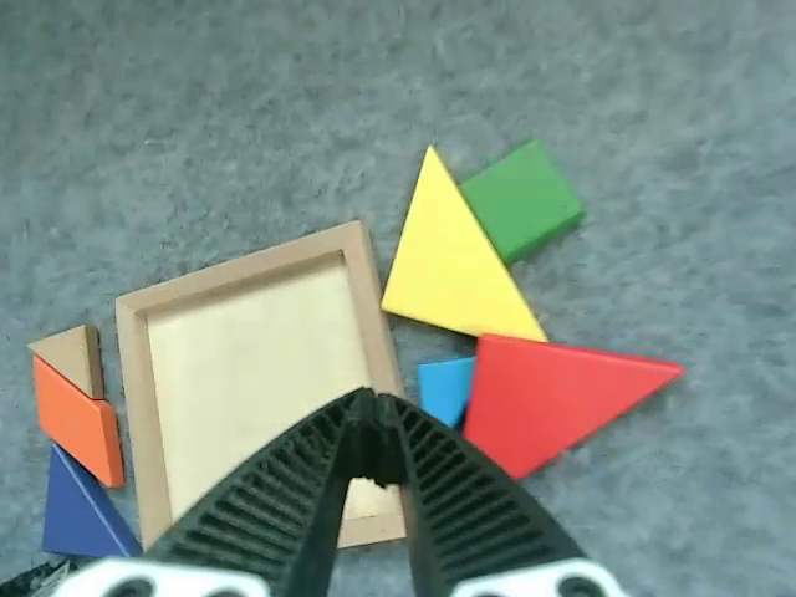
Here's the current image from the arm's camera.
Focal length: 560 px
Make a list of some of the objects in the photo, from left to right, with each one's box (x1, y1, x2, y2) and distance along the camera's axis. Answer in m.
brown wooden triangle block: [29, 325, 103, 400], 0.256 m
orange parallelogram block: [34, 354, 124, 488], 0.247 m
dark blue triangle block: [42, 444, 142, 557], 0.240 m
wooden square tray: [116, 221, 405, 547], 0.243 m
yellow triangle block: [382, 147, 546, 341], 0.213 m
light blue block: [418, 357, 475, 428], 0.205 m
green square block: [461, 142, 583, 264], 0.208 m
red triangle block: [464, 335, 684, 479], 0.190 m

